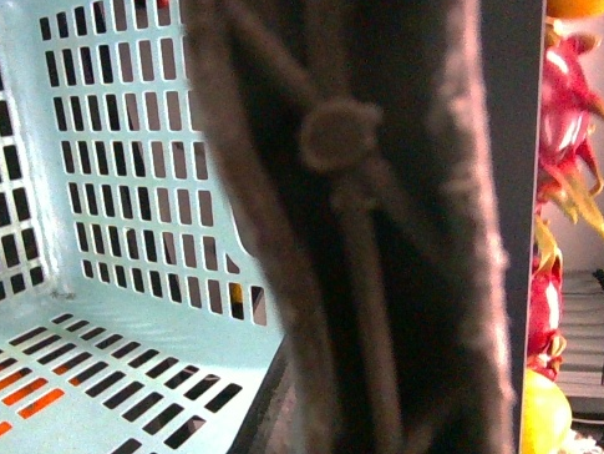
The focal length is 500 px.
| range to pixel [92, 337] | 0.309 m. |
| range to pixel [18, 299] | 0.317 m. |
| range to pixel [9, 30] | 0.288 m. |
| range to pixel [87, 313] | 0.325 m. |
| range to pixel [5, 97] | 0.293 m. |
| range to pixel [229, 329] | 0.301 m. |
